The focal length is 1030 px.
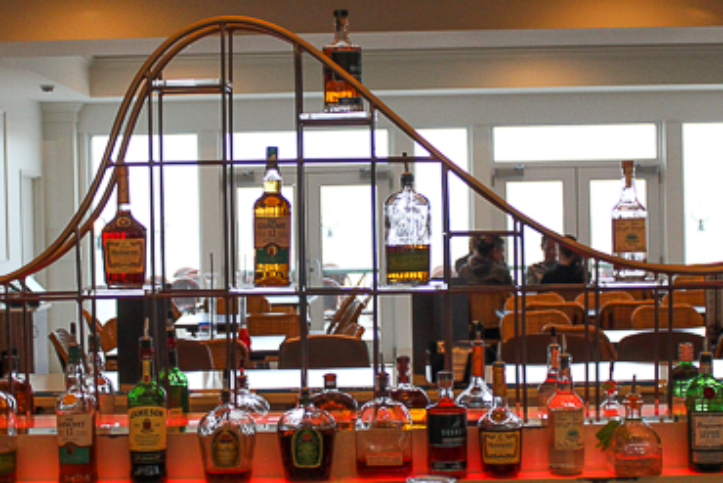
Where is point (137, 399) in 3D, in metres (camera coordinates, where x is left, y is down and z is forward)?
(0.49, 0.35, 2.27)

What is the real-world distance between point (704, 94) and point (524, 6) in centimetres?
410

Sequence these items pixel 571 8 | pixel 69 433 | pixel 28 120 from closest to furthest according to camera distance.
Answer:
pixel 69 433
pixel 571 8
pixel 28 120

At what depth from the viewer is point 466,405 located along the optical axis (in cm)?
241

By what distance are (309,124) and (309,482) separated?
0.82 meters

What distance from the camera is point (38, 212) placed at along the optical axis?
9.50m

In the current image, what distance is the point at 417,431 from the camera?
2372mm

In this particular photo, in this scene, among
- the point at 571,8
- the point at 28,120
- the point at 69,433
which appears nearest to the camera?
the point at 69,433

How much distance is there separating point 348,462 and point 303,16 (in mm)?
4252

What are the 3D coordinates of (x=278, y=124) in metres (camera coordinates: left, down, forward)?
(0.77, -1.08, 9.48)

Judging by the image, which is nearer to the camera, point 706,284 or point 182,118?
point 706,284

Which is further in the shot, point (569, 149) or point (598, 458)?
point (569, 149)

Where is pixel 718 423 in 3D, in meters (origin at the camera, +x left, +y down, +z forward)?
(-0.78, 0.40, 2.27)

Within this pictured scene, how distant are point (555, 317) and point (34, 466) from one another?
3072 mm

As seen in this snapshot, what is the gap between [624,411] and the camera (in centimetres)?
237

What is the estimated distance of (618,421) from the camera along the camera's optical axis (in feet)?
7.58

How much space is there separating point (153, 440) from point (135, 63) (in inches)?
279

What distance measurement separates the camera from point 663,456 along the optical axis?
2352 mm

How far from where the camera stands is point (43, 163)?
963cm

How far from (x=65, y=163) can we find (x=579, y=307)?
5849 mm

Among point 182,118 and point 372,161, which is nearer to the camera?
point 372,161

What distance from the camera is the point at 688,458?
7.63 ft

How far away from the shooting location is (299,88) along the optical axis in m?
2.41
